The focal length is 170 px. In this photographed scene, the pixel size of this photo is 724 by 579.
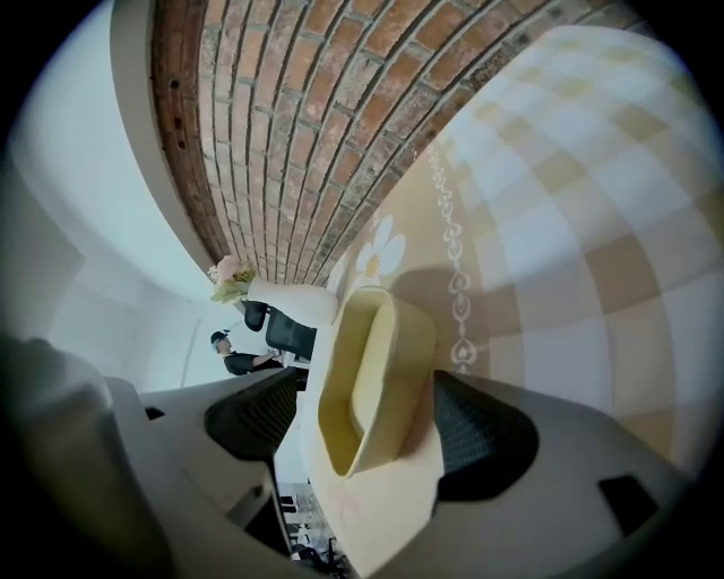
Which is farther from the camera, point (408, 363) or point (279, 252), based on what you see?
point (279, 252)

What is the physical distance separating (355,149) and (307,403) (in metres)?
0.66

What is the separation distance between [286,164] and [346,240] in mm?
335

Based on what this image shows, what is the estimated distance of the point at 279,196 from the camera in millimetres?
478

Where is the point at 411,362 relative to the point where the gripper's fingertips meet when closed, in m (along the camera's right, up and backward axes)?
(0.039, 0.002, -0.003)

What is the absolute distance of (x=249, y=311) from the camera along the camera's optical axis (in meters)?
1.20

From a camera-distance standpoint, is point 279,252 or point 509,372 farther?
point 279,252

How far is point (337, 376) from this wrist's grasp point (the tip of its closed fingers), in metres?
0.12

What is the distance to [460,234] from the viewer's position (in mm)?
130

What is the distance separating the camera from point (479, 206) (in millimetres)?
118

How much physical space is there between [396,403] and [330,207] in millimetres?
541

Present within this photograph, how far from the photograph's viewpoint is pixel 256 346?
218.6 cm

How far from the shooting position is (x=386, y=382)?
0.333ft

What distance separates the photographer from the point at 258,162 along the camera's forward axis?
36.7 cm

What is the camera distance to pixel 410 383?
0.356ft

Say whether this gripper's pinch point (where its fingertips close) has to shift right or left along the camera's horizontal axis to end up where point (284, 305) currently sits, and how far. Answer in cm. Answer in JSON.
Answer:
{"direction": "left", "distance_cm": 17.6}

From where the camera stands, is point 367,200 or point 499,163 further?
point 367,200

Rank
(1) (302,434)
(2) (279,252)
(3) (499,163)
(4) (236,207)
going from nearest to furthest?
(3) (499,163)
(1) (302,434)
(4) (236,207)
(2) (279,252)

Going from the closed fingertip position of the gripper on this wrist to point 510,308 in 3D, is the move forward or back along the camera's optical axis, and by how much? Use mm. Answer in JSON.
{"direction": "back", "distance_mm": 26}

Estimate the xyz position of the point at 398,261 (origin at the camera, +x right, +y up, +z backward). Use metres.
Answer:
(0.043, 0.034, -0.212)

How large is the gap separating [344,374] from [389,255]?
0.576ft

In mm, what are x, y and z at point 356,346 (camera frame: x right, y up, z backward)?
(-10, -75, -216)

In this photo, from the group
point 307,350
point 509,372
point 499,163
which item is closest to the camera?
point 509,372

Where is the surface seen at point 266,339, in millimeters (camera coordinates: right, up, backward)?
(-804, -419, -1262)

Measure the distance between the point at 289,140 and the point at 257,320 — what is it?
128.8cm

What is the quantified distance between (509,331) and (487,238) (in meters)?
0.07

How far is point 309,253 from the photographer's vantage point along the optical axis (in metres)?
0.76
